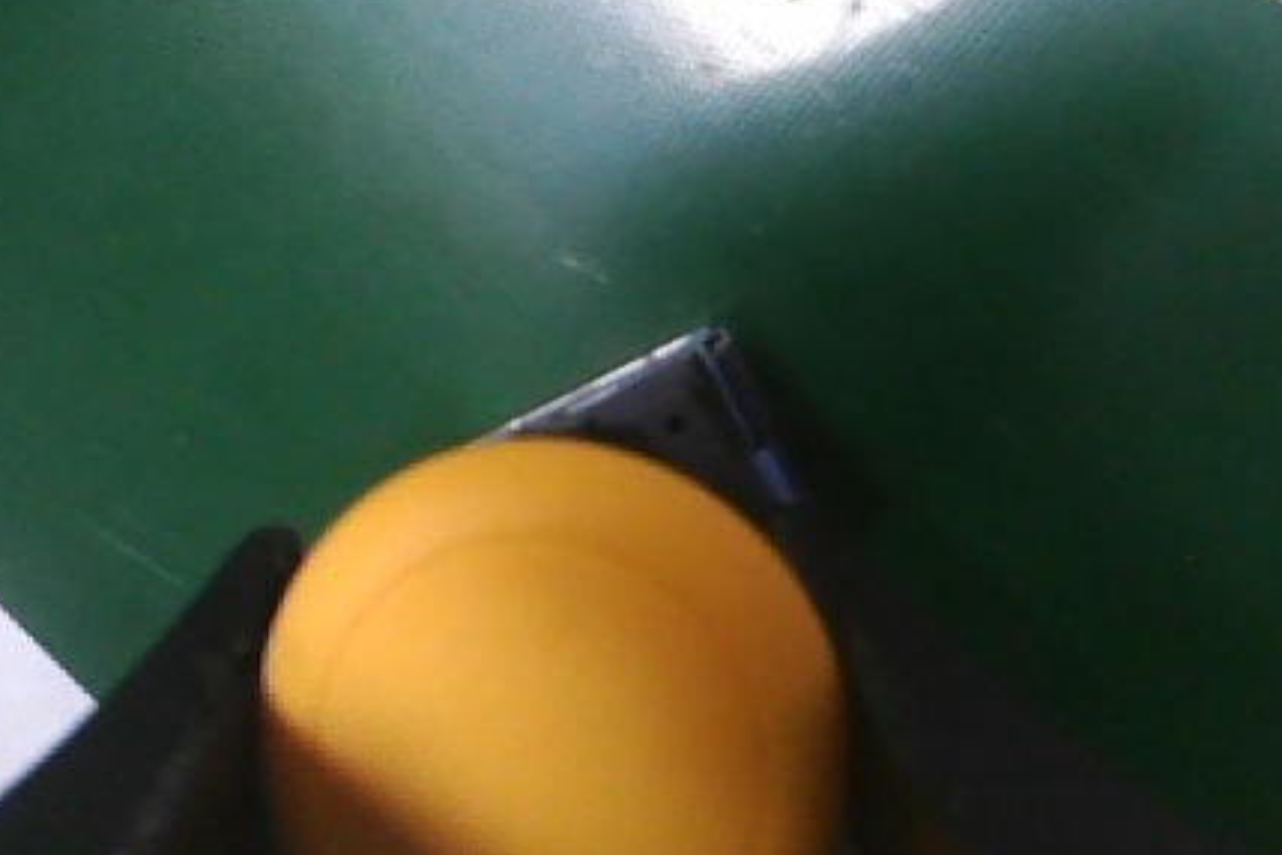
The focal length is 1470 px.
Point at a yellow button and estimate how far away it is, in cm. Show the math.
Location: (560, 718)
Endpoints: (270, 712), (844, 712)
Apparent span = 844 - 270 = 574 px
Real span ~ 3.4 cm
Depth = focal length * real span / apparent span = 1470 * 3.4 / 574 = 8.7 cm
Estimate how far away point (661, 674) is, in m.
0.085
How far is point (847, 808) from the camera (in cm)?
7.6
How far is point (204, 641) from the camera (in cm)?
9.3
